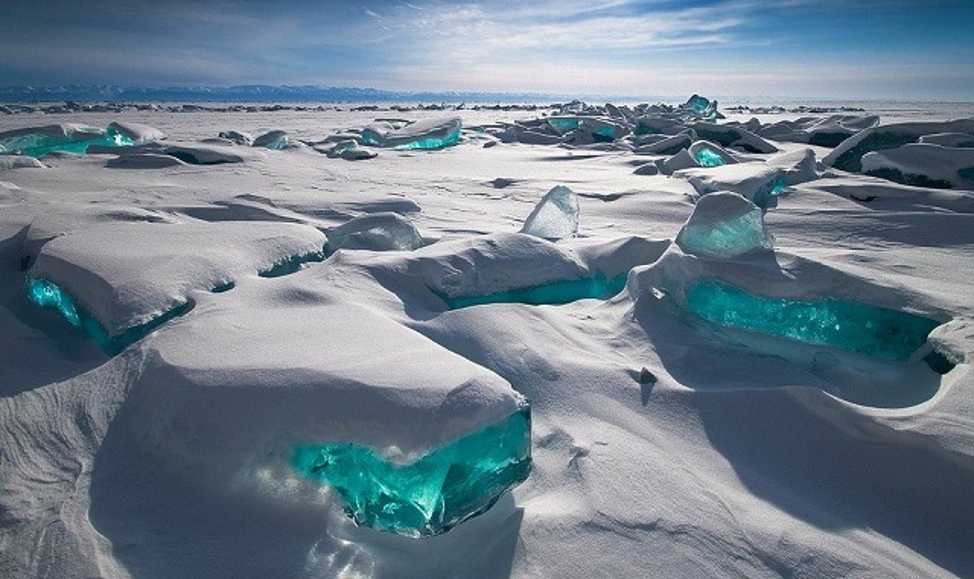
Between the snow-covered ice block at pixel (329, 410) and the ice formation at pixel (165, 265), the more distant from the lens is the ice formation.
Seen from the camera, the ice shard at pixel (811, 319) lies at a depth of 2.10 m.
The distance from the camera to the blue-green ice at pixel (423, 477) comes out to 1.32 m.
